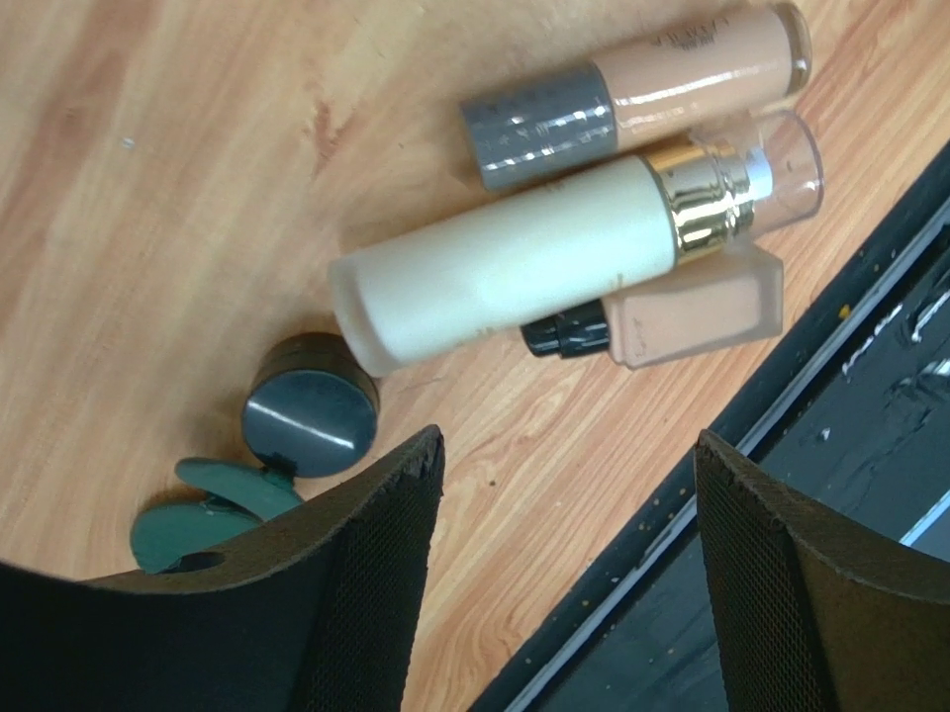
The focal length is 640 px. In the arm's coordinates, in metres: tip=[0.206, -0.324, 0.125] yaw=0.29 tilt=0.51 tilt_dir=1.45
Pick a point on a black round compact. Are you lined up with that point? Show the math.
Black round compact: pixel (311, 423)
Going straight down, the gripper lands at: (519, 326)
Error right in the image ~ -0.073 m
Error up in the image ~ -0.034 m
Image right, in the arm's axes = (cos(yaw), sin(yaw)) = (cos(0.29), sin(0.29)) = (0.958, 0.286)
Image up, in the arm's axes = (-sin(yaw), cos(yaw)) = (-0.286, 0.958)
Move = error right * image right + error up * image up = -0.073 * (0.958, 0.286) + (-0.034) * (-0.286, 0.958) = (-0.060, -0.053) m
Goal = tip + move = (0.206, -0.324) + (-0.060, -0.053) = (0.146, -0.377) m
Distance to move = sqrt((-0.060)**2 + (-0.053)**2) = 0.080 m
Lined up (within 0.02 m)? 0.080 >= 0.02, so no
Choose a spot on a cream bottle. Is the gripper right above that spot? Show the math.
Cream bottle: pixel (510, 274)
Going straight down, the gripper lands at: (519, 326)
Error right in the image ~ -0.003 m
Error up in the image ~ 0.019 m
Image right, in the arm's axes = (cos(yaw), sin(yaw)) = (cos(0.29), sin(0.29)) = (0.958, 0.286)
Image up, in the arm's axes = (-sin(yaw), cos(yaw)) = (-0.286, 0.958)
Move = error right * image right + error up * image up = -0.003 * (0.958, 0.286) + 0.019 * (-0.286, 0.958) = (-0.008, 0.017) m
Goal = tip + move = (0.206, -0.324) + (-0.008, 0.017) = (0.198, -0.307) m
Distance to move = sqrt((-0.008)**2 + 0.017**2) = 0.019 m
Lined up (within 0.02 m)? 0.019 < 0.02, so yes
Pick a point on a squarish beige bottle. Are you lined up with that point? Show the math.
Squarish beige bottle: pixel (703, 304)
Going straight down, the gripper lands at: (519, 326)
Error right in the image ~ 0.069 m
Error up in the image ~ 0.001 m
Image right, in the arm's axes = (cos(yaw), sin(yaw)) = (cos(0.29), sin(0.29)) = (0.958, 0.286)
Image up, in the arm's axes = (-sin(yaw), cos(yaw)) = (-0.286, 0.958)
Move = error right * image right + error up * image up = 0.069 * (0.958, 0.286) + 0.001 * (-0.286, 0.958) = (0.066, 0.021) m
Goal = tip + move = (0.206, -0.324) + (0.066, 0.021) = (0.272, -0.303) m
Distance to move = sqrt(0.066**2 + 0.021**2) = 0.069 m
Lined up (within 0.02 m)? 0.069 >= 0.02, so no
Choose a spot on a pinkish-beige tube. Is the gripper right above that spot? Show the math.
Pinkish-beige tube: pixel (642, 92)
Going straight down, the gripper lands at: (519, 326)
Error right in the image ~ 0.041 m
Error up in the image ~ 0.074 m
Image right, in the arm's axes = (cos(yaw), sin(yaw)) = (cos(0.29), sin(0.29)) = (0.958, 0.286)
Image up, in the arm's axes = (-sin(yaw), cos(yaw)) = (-0.286, 0.958)
Move = error right * image right + error up * image up = 0.041 * (0.958, 0.286) + 0.074 * (-0.286, 0.958) = (0.018, 0.083) m
Goal = tip + move = (0.206, -0.324) + (0.018, 0.083) = (0.224, -0.241) m
Distance to move = sqrt(0.018**2 + 0.083**2) = 0.085 m
Lined up (within 0.02 m)? 0.085 >= 0.02, so no
